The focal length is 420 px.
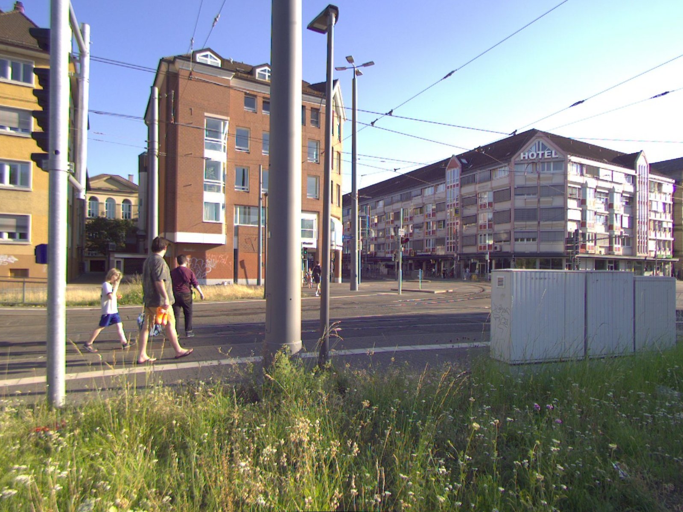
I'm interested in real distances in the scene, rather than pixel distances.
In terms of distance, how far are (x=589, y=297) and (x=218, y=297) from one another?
48.5 ft

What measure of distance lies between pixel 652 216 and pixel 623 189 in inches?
373

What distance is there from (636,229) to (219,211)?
64.1 m

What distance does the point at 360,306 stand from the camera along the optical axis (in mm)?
14243

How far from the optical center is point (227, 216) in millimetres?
35237

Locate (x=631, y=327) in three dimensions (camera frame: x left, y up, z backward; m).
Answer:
(-3.94, -0.94, -5.73)

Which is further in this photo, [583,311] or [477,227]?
[477,227]

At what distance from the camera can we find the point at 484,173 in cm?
6282

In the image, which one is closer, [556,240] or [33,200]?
[33,200]

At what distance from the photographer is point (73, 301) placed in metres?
14.9

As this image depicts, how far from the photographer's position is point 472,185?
6516 cm

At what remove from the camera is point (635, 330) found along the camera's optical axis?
5733mm

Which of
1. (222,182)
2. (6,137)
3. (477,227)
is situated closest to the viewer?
(6,137)

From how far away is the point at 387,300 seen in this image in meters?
17.0

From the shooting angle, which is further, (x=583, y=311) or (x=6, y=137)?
(x=6, y=137)

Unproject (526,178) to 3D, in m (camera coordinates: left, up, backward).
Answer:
(-25.33, 10.22, -58.04)

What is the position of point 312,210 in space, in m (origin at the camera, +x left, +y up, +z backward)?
(2.78, 4.13, -39.60)

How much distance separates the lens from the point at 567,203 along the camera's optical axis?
57.2 meters

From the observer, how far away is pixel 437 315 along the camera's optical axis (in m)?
12.2

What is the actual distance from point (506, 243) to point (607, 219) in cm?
1656

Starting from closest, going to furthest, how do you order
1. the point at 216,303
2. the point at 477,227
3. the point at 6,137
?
the point at 216,303 < the point at 6,137 < the point at 477,227

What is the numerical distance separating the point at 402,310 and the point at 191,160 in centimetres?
2566

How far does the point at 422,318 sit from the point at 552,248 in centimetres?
5285
